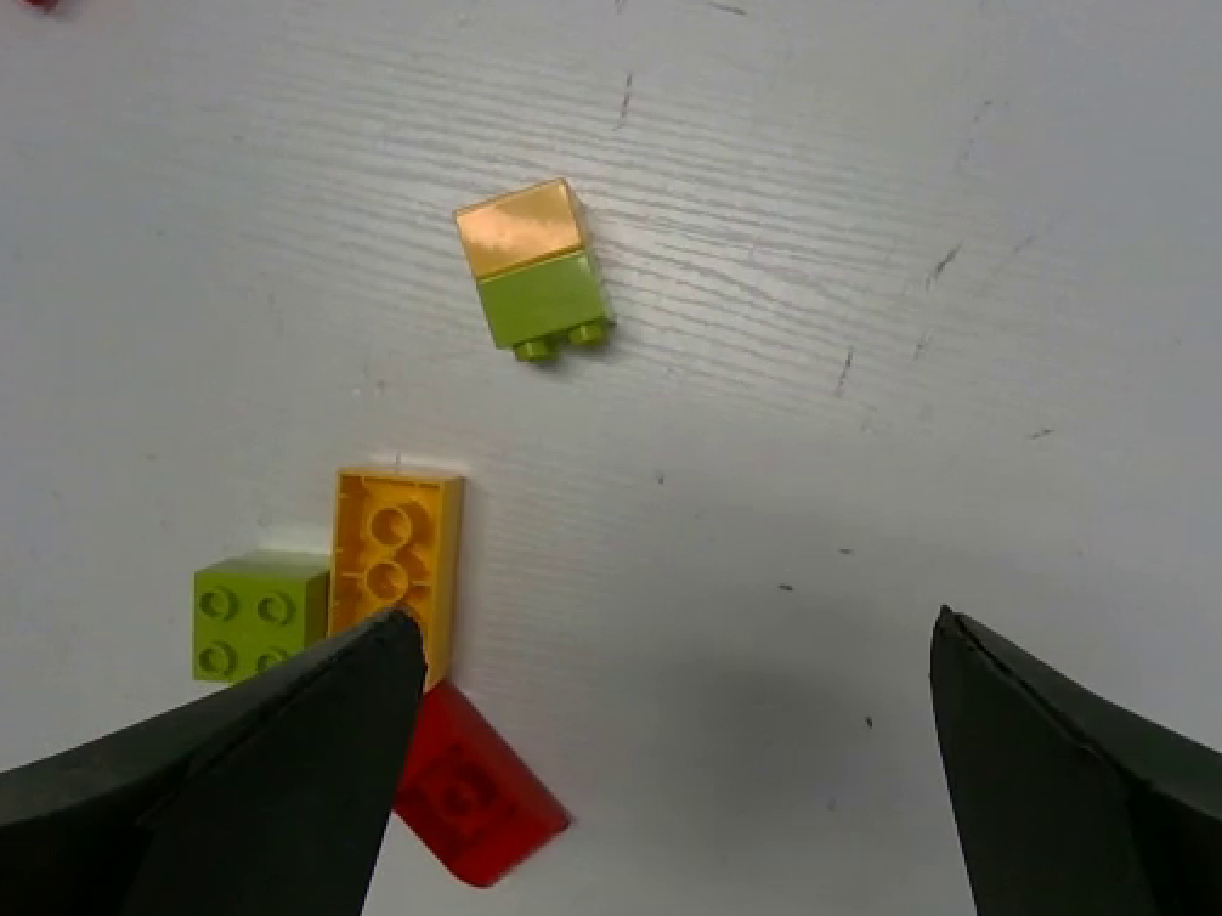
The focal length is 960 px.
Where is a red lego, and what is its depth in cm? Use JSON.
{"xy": [474, 800], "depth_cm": 29.0}
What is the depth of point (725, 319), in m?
0.290
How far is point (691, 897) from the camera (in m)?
0.317
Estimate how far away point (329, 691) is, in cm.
11.4
